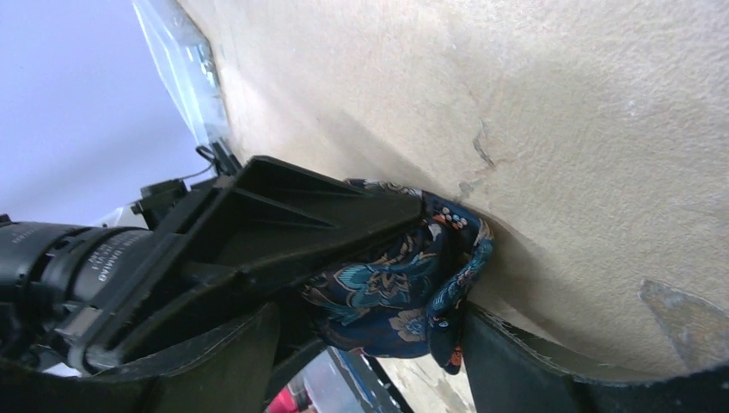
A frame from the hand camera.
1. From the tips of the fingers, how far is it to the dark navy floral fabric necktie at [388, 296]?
about 10mm
